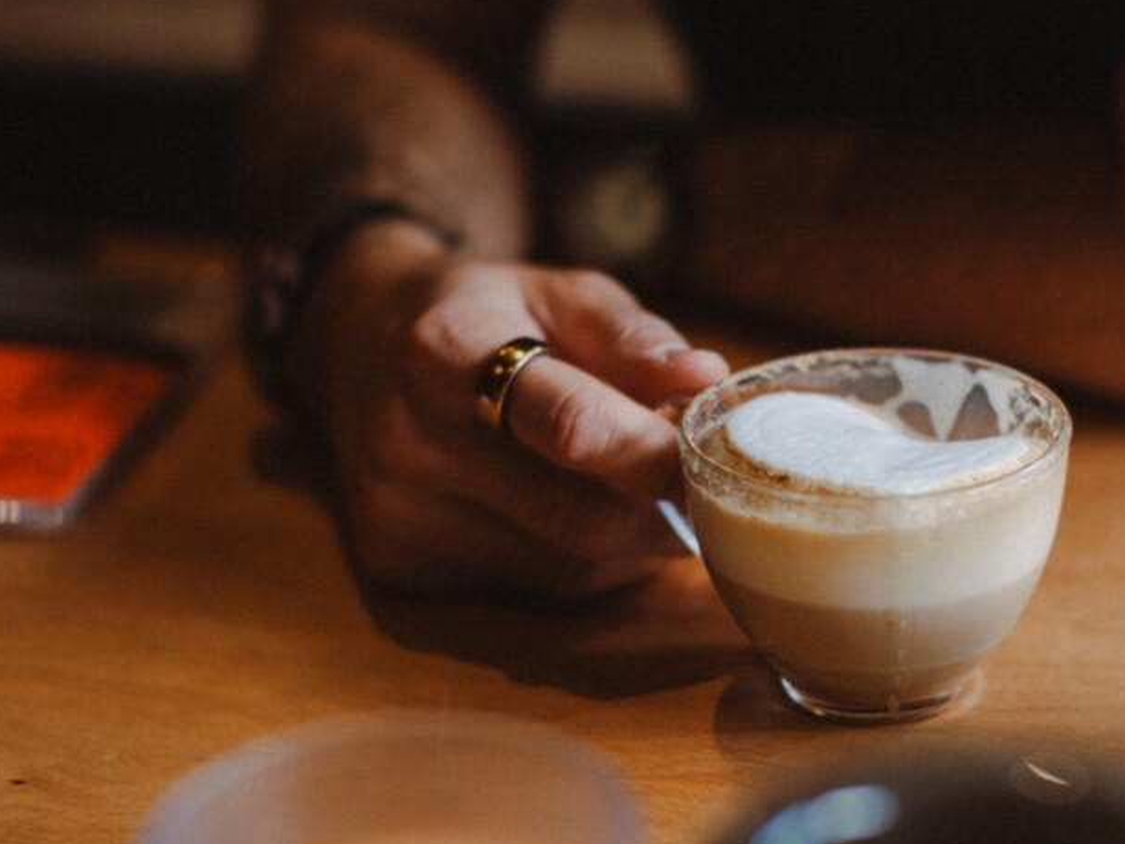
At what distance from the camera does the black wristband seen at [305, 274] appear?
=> 60.3 centimeters
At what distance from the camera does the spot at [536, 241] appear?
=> 75.6 centimeters
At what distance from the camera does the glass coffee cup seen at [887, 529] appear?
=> 40.4 centimeters
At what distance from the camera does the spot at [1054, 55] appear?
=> 72.9 centimeters
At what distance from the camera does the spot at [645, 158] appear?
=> 73.1 centimeters
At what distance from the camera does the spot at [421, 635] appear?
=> 48.0 centimeters
